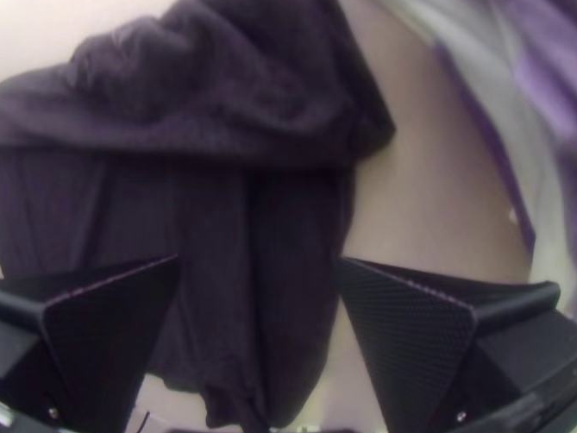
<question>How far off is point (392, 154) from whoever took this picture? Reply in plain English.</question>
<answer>By my estimate, point (392, 154) is 178 mm from the camera.</answer>
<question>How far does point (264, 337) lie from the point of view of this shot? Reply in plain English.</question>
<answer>The estimated depth of point (264, 337) from the camera is 241 mm.</answer>
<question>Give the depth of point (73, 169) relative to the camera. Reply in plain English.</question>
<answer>Along the camera's viewing axis, point (73, 169) is 233 mm out.</answer>
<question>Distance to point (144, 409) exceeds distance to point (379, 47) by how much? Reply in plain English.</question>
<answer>Along the viewing axis, point (144, 409) lies beyond point (379, 47) by 212 mm.</answer>
